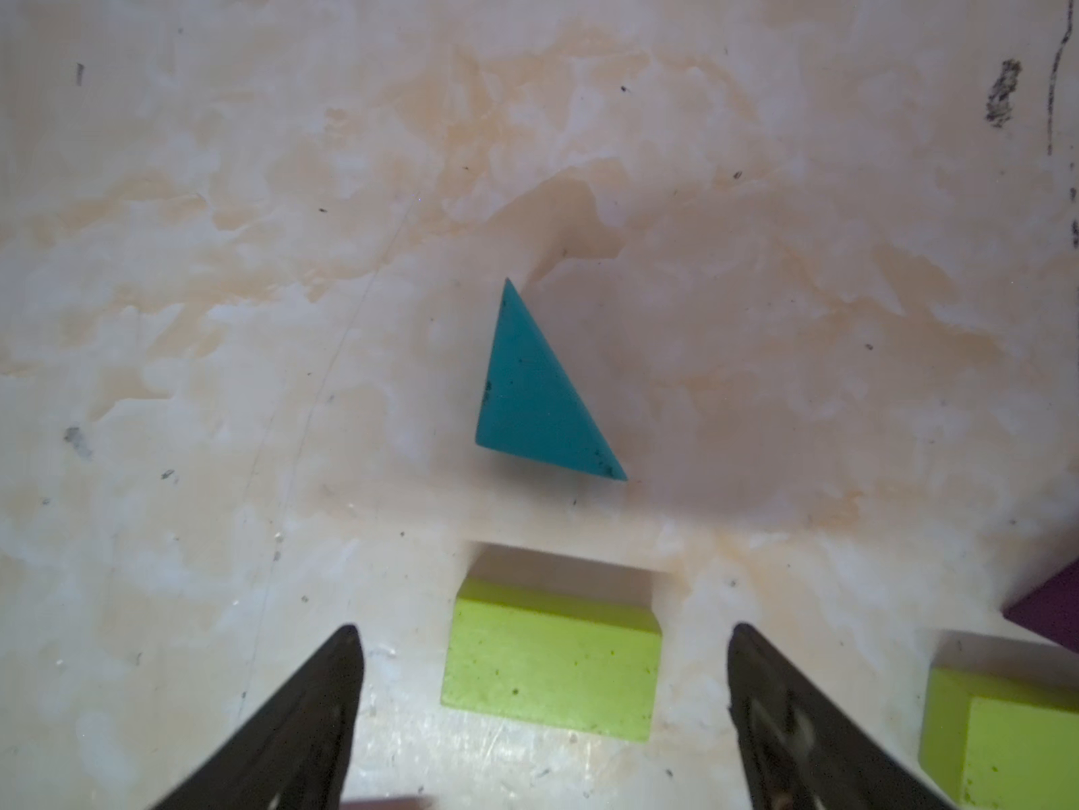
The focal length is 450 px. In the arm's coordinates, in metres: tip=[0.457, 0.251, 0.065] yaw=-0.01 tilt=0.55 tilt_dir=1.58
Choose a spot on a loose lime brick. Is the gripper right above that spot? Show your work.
Loose lime brick: at (553, 659)
Spot straight below the gripper: (541, 595)
Error right in the picture ≈ 0.003 m
Error up in the picture ≈ -0.015 m
Picture right, in the arm's axes = (cos(yaw), sin(yaw)) = (cos(-0.01), sin(-0.01)) = (1.000, -0.010)
Picture up, in the arm's axes = (-sin(yaw), cos(yaw)) = (0.010, 1.000)
Move = error right × picture right + error up × picture up = 0.003 × (1.000, -0.010) + (-0.015) × (0.010, 1.000) = (0.003, -0.015) m
New position = tip + move = (0.457, 0.251) + (0.003, -0.015) = (0.460, 0.236) m
Distance to move = √(0.003² + (-0.015)²) = 0.015 m
Lined up (within 0.02 m)? 0.015 < 0.02, so yes
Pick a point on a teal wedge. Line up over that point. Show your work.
Teal wedge: at (535, 392)
Spot straight below the gripper: (541, 595)
Error right in the picture ≈ -0.002 m
Error up in the picture ≈ 0.054 m
Picture right, in the arm's axes = (cos(yaw), sin(yaw)) = (cos(-0.01), sin(-0.01)) = (1.000, -0.010)
Picture up, in the arm's axes = (-sin(yaw), cos(yaw)) = (0.010, 1.000)
Move = error right × picture right + error up × picture up = -0.002 × (1.000, -0.010) + 0.054 × (0.010, 1.000) = (-0.001, 0.054) m
New position = tip + move = (0.457, 0.251) + (-0.001, 0.054) = (0.456, 0.305) m
Distance to move = √((-0.001)² + 0.054²) = 0.054 m
Lined up already (within 0.02 m)? 0.054 ≥ 0.02, so no
